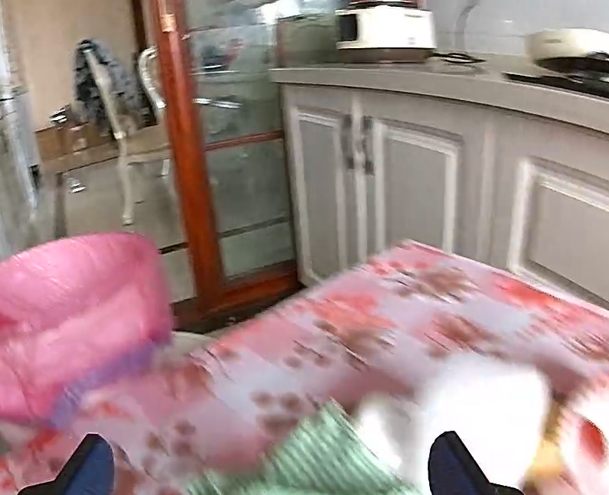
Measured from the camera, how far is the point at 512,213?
70.1cm

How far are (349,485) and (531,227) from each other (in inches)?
22.22

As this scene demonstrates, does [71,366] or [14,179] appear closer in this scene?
[71,366]

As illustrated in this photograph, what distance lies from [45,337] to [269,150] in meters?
1.311

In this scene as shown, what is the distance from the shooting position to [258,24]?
1.395 meters

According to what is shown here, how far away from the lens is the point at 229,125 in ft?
4.807

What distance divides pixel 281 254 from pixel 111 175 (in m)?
2.691

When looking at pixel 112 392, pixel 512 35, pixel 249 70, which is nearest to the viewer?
pixel 112 392

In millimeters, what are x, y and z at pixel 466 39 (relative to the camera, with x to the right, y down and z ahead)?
(511, -670, 1333)

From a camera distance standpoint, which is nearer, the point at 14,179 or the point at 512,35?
the point at 512,35

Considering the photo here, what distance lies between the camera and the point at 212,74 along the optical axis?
137.7 centimetres

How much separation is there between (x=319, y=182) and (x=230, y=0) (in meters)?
0.656

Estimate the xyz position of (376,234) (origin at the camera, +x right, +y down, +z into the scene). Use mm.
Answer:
(166, -32, 1082)

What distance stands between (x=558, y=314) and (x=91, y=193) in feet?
11.679

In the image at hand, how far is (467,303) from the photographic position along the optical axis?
0.457 metres

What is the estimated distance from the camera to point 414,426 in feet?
0.755

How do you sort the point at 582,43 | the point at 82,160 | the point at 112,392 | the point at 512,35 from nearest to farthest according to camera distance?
the point at 112,392
the point at 582,43
the point at 512,35
the point at 82,160

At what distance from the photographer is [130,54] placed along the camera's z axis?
16.729 ft

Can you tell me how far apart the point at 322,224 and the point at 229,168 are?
398 mm

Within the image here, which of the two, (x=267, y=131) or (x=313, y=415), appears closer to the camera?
(x=313, y=415)

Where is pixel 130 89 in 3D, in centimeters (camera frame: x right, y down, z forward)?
(-99.8, -96.0, 255.3)

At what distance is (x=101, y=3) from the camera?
469.4 cm

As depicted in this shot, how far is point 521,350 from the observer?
37.9cm
